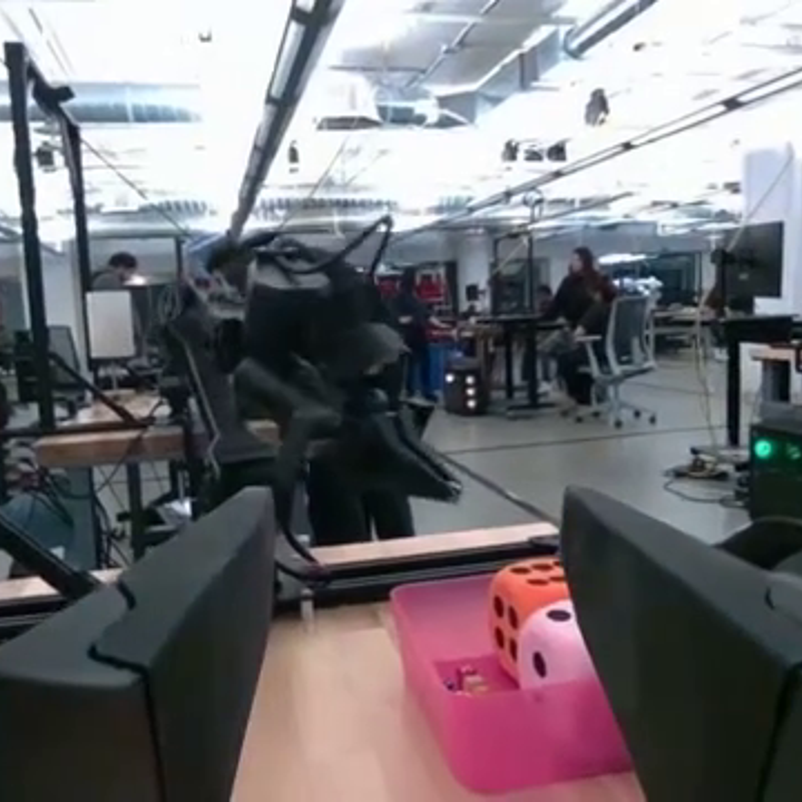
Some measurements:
Operator: On which side, left or right, of the fingers is the pink die?
1. left
2. right
Robot: 2.
Operator: Forward distance along the gripper's pointing direction, fingertips to the pink die?
1. 14.4 cm
2. 7.5 cm
3. 27.8 cm
Robot: 3.
